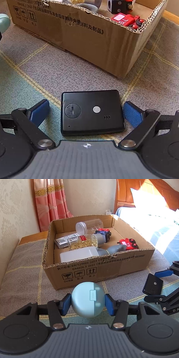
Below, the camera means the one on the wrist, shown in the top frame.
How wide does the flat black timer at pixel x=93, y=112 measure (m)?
Just about 0.063 metres.
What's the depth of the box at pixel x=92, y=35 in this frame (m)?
Maybe 0.154 metres.
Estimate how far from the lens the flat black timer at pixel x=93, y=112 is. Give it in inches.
Approximately 5.3 inches.
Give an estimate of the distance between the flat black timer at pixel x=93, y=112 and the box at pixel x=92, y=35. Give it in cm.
Close to 8.3 centimetres.
